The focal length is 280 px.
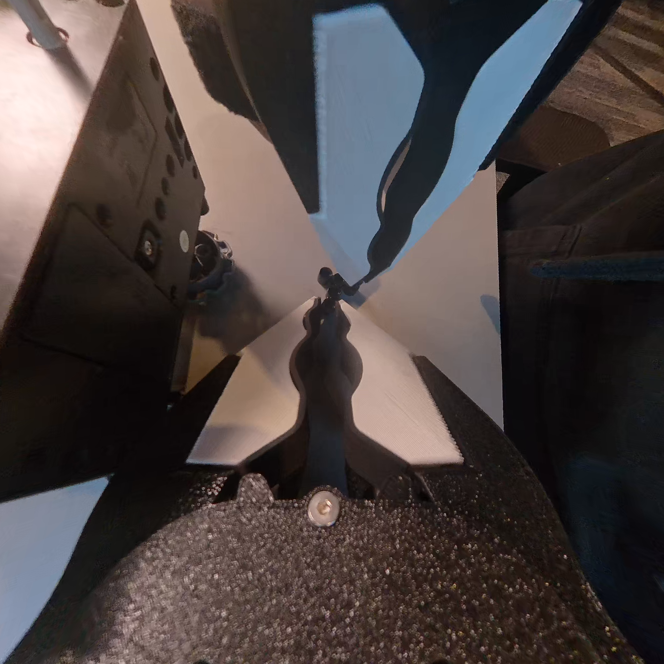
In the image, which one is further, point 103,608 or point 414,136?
point 414,136

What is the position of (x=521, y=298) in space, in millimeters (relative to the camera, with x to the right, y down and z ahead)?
(118, -21, 174)

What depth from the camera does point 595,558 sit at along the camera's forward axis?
127 mm

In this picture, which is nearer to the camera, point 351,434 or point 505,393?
point 351,434

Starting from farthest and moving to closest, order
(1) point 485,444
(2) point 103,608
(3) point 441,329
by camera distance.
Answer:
(3) point 441,329 > (1) point 485,444 > (2) point 103,608

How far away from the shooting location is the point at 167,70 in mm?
171

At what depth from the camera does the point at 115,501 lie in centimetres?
5.6

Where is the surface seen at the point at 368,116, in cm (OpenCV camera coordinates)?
(0.8, -4.8, 6.2)

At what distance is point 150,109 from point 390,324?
0.13 metres

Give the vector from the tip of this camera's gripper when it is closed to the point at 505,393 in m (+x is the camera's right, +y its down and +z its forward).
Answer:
(0.104, 0.051, 0.015)

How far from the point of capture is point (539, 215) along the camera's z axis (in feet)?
0.67

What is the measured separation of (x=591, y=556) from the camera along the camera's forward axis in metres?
0.13

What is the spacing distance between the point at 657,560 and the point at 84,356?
19.8cm

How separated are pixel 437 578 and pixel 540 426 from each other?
0.457 ft

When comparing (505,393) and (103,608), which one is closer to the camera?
(103,608)

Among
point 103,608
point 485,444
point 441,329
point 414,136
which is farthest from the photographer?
point 441,329

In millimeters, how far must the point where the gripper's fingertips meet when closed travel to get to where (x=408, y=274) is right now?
54

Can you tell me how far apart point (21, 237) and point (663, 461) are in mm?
196

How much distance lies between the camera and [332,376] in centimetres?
14.6

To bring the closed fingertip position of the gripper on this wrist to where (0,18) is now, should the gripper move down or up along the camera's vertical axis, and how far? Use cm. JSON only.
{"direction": "up", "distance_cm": 4.8}

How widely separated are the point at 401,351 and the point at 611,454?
0.11m

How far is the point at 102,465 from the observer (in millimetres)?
61

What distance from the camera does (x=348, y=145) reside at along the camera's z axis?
66 millimetres

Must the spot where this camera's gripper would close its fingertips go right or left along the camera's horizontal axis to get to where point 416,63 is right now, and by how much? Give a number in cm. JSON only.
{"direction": "right", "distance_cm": 1.7}

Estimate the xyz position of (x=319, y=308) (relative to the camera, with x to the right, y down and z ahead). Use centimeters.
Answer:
(-0.6, -1.1, 13.4)

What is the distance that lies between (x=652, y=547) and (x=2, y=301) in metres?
0.20

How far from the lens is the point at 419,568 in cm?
4.5
